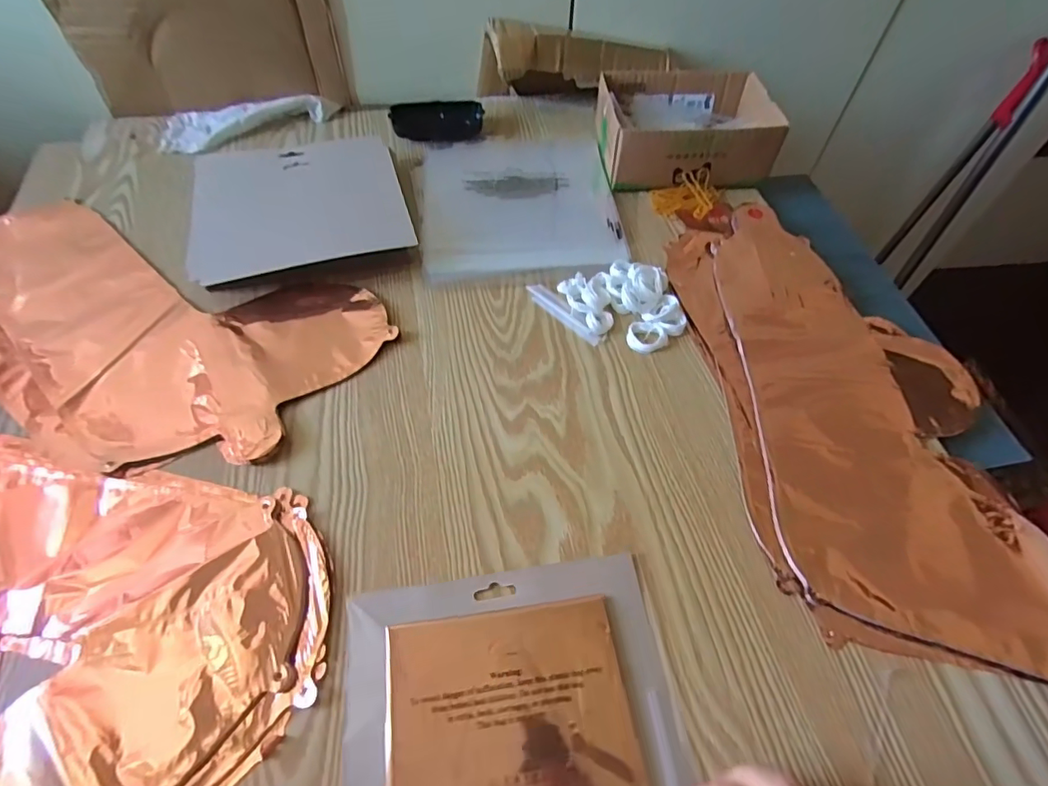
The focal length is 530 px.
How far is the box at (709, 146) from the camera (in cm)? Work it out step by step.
Edges: (596, 131), (788, 127)
True size ~ 21.9 cm
Size in the image = sqrt((788 - 596)**2 + (131 - 127)**2) = 192 px
Depth = focal length * true size / size in the image = 530 * 21.9 / 192 = 60.5 cm
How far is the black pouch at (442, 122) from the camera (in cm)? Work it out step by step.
Edges: (390, 122), (483, 119)
True size ~ 11.4 cm
Size in the image = sqrt((483 - 390)**2 + (122 - 119)**2) = 93 px
Depth = focal length * true size / size in the image = 530 * 11.4 / 93 = 65.0 cm
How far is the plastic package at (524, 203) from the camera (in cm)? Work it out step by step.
Edges: (420, 237), (620, 217)
True size ~ 22.2 cm
Size in the image = sqrt((620 - 420)**2 + (237 - 217)**2) = 201 px
Depth = focal length * true size / size in the image = 530 * 22.2 / 201 = 58.5 cm
